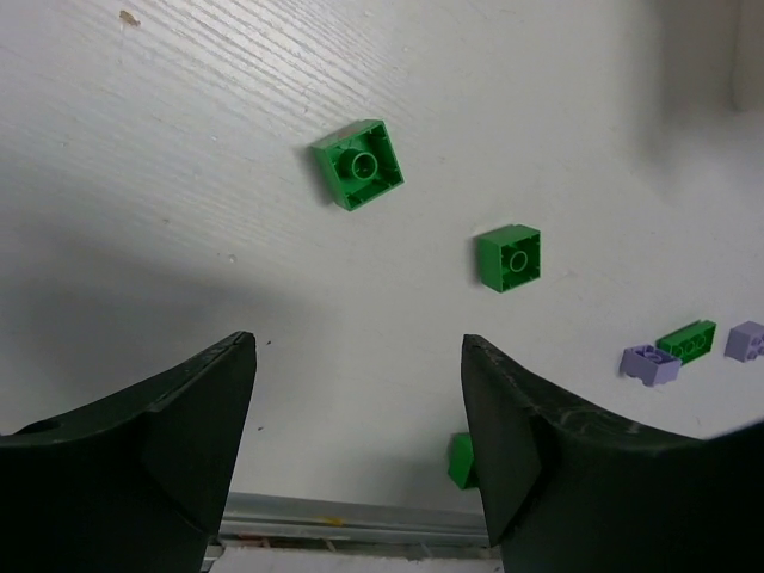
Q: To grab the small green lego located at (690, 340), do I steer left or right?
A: From what I can see, right.
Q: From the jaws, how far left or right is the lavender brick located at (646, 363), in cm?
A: 23.2 cm right to line up with the lavender brick located at (646, 363).
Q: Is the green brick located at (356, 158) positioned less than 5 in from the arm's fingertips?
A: Yes.
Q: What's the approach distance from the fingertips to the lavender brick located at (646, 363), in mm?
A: 118 mm from the fingertips.
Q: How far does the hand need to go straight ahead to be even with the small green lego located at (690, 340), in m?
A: 0.154 m from the fingertips.
